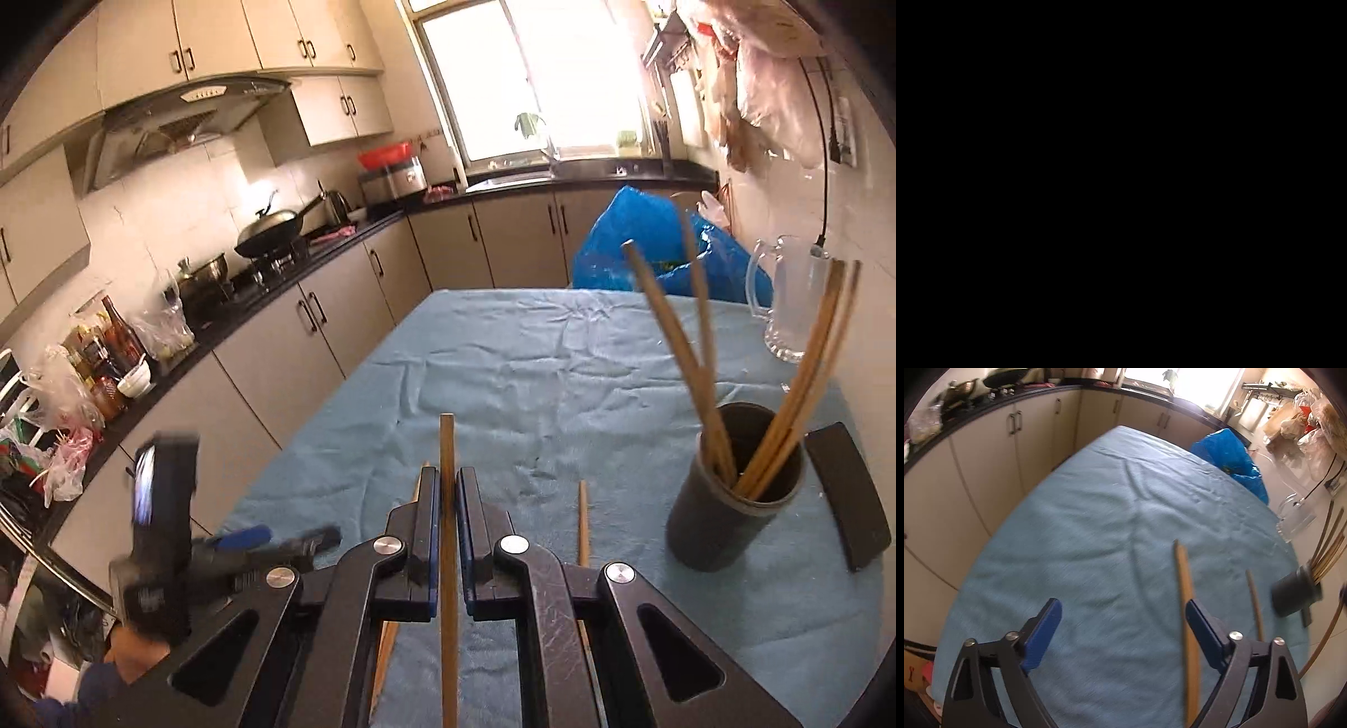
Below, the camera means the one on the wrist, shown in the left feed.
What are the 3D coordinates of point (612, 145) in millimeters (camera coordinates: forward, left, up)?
(1372, -935, 1332)

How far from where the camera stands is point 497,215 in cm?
137.1

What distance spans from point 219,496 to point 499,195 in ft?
5.116

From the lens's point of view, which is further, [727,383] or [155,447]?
[727,383]

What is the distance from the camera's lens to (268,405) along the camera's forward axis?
102.7 cm

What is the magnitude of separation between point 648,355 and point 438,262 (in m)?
1.470

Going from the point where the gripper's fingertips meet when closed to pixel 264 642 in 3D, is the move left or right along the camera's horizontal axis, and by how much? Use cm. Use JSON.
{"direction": "left", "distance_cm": 3.5}

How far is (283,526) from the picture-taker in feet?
1.029

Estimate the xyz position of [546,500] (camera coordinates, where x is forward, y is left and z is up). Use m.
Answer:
(0.270, -0.088, -0.095)

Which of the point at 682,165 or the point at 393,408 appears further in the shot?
the point at 682,165

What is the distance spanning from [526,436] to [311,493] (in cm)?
23.4

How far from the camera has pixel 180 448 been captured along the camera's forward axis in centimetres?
15.5

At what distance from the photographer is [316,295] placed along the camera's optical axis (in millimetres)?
1155

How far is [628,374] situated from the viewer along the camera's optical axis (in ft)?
1.156

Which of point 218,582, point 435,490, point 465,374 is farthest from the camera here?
point 465,374

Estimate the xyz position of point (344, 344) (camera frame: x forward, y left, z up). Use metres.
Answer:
(1.312, 0.380, 0.172)

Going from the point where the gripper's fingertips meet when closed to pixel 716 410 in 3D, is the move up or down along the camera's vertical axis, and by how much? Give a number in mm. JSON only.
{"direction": "up", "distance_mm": 24}

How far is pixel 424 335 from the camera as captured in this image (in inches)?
21.46

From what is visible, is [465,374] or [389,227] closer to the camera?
[465,374]

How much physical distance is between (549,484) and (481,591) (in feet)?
0.763

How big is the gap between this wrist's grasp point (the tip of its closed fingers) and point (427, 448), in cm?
22.6

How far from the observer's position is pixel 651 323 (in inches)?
16.16

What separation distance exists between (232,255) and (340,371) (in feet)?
2.638

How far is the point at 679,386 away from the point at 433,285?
5.262 ft

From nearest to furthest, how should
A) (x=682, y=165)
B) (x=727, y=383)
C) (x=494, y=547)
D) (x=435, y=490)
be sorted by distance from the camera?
(x=494, y=547) < (x=435, y=490) < (x=727, y=383) < (x=682, y=165)

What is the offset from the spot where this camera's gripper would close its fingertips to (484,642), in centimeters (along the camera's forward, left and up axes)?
(6.1, -2.9, -14.1)

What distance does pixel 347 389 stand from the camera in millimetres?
483
